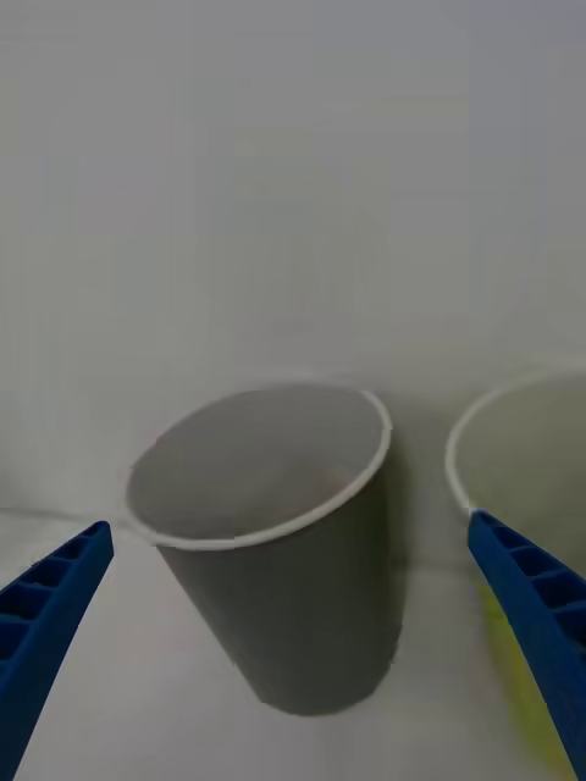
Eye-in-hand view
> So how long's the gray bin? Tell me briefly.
Approximately 27.6cm.
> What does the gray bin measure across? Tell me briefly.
Approximately 17.1cm.
